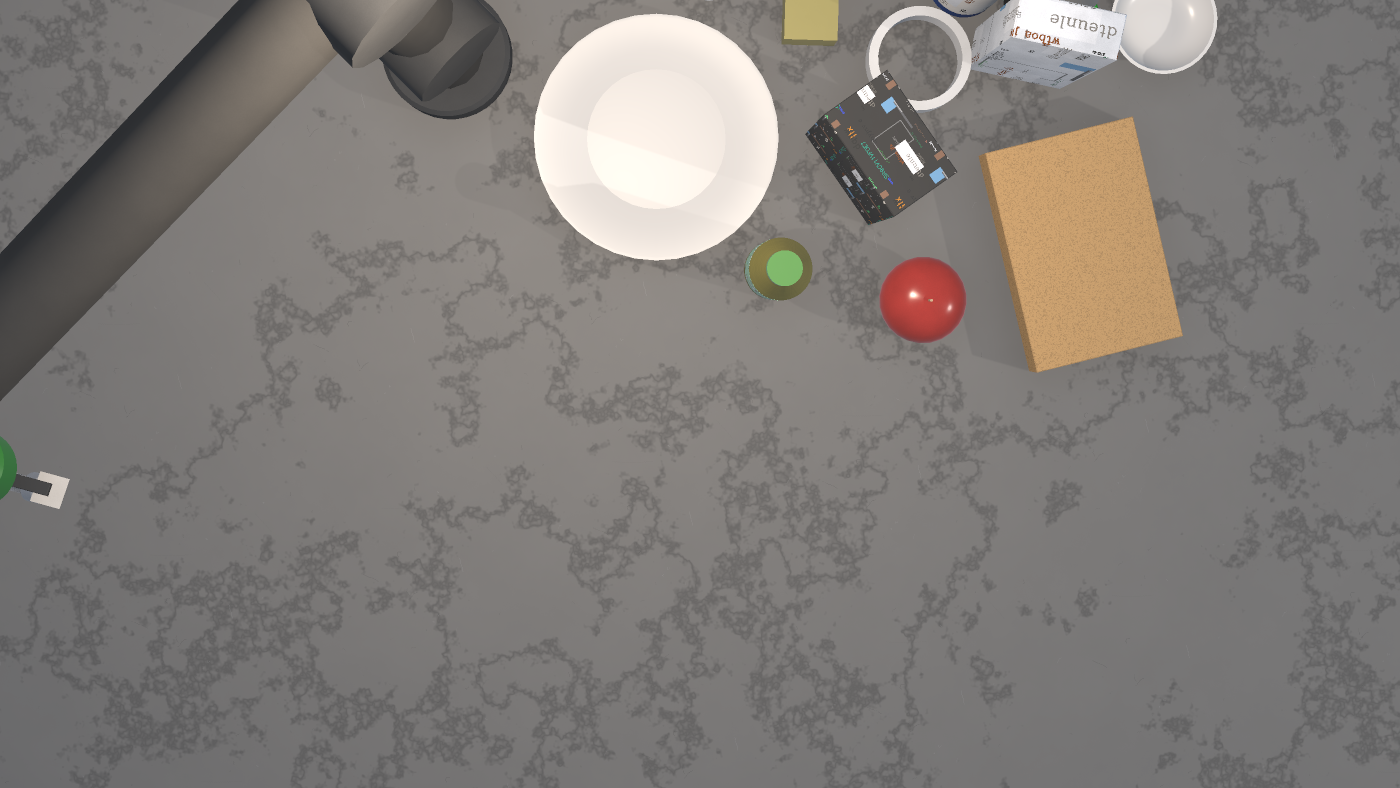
[request] distance camera the box at 1047,41
Use metres. Round it. Number only.
[reply] 1.3
[request] How far away does the bottle at 778,269 sit from the point where this was shot? Use metres. Round it. Number only.
[reply] 1.3
[request] Where along the depth axis is the bowl at 1166,32, counting from the camera? Use metres. Round it. Number only.
[reply] 1.5
[request] Where along the depth axis is the spot at pixel 68,340, counting from the camera? Use metres. Round it. Number only.
[reply] 1.5
[request] I'd like the distance from the camera to the spot at pixel 886,214. Use metres. Round it. Number only.
[reply] 1.3
